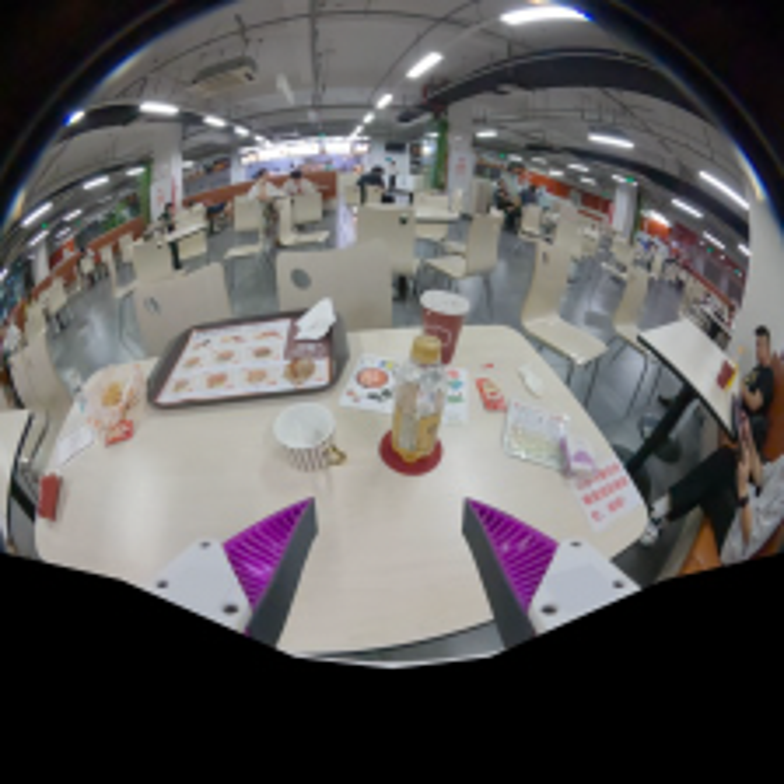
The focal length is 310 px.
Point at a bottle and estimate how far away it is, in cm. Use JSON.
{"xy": [421, 383], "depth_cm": 33.0}
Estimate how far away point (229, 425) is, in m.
0.443
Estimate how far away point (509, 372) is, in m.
0.588
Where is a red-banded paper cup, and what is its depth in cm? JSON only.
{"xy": [446, 313], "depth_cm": 50.7}
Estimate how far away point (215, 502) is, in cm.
33.8
